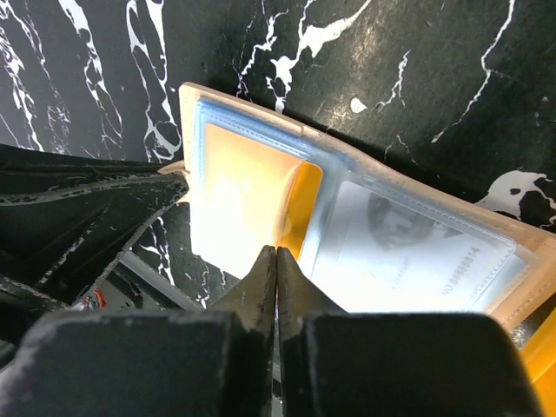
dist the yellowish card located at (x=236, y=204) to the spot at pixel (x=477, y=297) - 103 mm
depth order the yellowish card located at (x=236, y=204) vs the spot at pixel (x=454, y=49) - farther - the yellowish card located at (x=236, y=204)
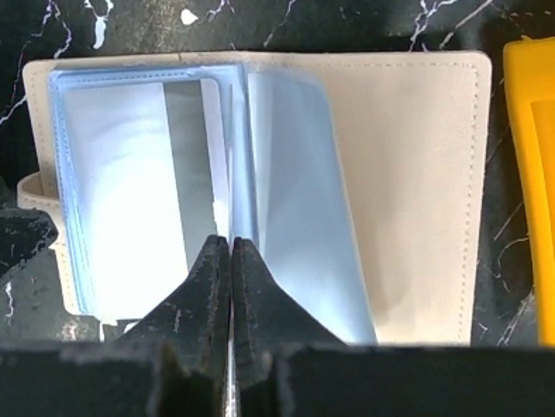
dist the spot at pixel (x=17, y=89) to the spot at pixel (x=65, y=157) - 36 mm
